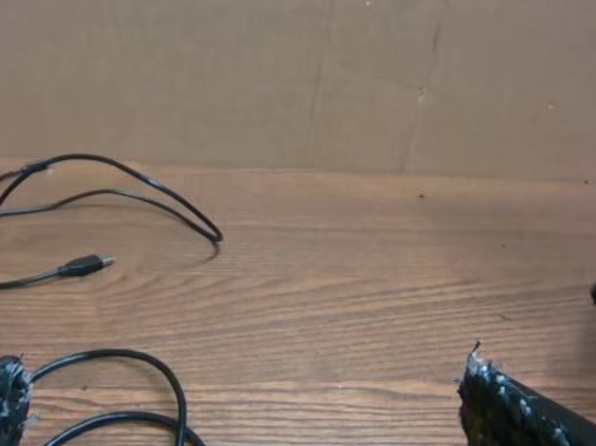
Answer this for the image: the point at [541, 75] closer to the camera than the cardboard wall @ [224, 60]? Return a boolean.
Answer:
false
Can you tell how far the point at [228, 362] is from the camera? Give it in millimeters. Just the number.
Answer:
314
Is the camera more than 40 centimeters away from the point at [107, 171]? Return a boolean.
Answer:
true
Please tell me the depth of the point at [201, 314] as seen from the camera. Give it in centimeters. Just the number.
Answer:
35.1
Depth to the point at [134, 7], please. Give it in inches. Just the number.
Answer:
19.9
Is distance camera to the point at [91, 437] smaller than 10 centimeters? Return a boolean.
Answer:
false
